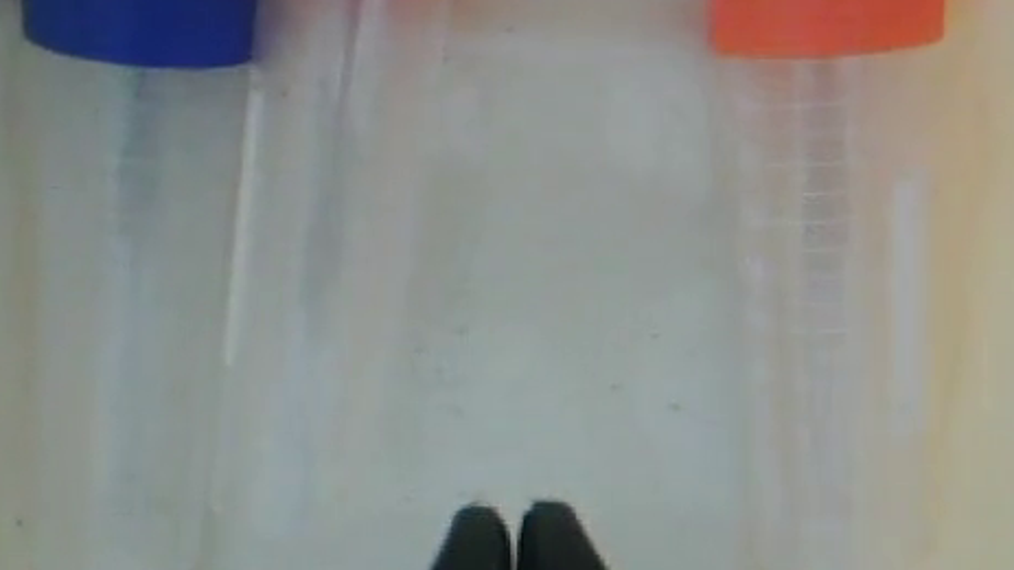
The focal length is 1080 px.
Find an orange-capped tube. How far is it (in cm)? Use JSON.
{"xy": [826, 82], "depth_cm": 17.6}
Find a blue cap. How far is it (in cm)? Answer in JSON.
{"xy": [121, 3], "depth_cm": 15.1}
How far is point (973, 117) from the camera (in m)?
0.172
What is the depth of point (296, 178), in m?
0.187
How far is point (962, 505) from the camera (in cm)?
18.0
